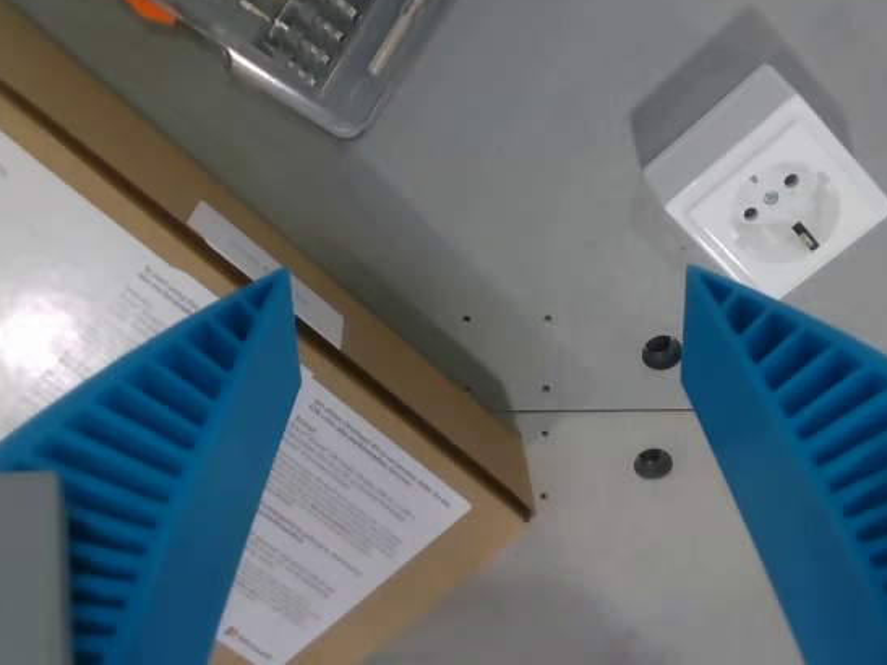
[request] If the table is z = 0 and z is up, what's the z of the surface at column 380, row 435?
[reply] 2.4 inches
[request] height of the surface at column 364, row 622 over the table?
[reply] 2.2 inches
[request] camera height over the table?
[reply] 15.2 inches
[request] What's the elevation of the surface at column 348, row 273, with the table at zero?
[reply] 0.0 inches
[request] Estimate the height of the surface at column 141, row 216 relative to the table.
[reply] 2.3 inches
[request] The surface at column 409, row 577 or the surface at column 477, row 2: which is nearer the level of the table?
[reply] The surface at column 477, row 2
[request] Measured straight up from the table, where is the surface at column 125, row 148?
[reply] 1.4 inches
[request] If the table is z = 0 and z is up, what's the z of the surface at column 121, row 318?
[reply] 2.3 inches
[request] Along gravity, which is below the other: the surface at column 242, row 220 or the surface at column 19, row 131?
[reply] The surface at column 242, row 220
